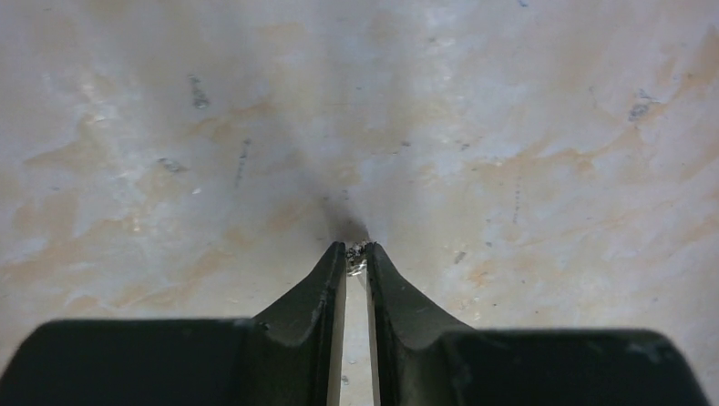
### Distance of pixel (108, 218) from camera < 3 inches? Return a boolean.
false

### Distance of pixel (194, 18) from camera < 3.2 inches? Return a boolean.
false

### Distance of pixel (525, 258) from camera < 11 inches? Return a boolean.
true

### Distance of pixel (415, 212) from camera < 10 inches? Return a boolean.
true

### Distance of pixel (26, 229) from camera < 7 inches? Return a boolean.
true

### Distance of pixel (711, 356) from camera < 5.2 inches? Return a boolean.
false

